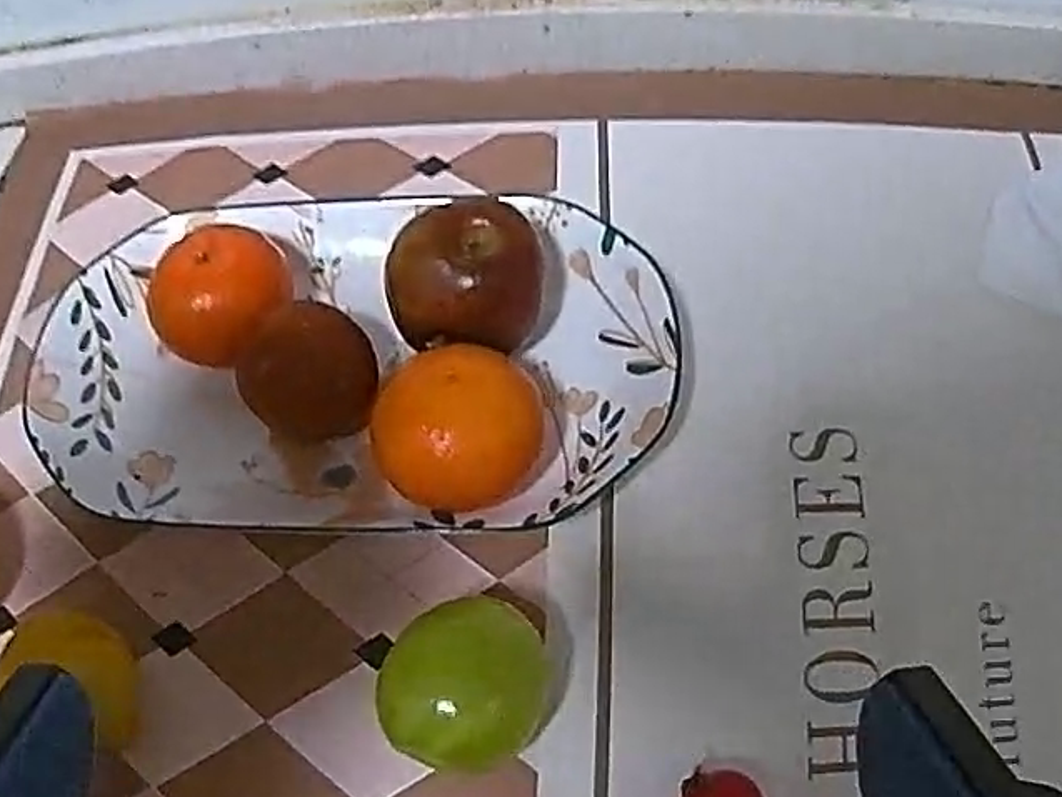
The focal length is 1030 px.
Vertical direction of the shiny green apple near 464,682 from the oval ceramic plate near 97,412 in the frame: down
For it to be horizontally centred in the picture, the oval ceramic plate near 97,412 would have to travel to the right.
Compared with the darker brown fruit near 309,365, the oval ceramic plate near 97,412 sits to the left in the photo.
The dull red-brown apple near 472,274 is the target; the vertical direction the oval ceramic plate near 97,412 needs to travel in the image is up.
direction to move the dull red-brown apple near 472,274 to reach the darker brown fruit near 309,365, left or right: left
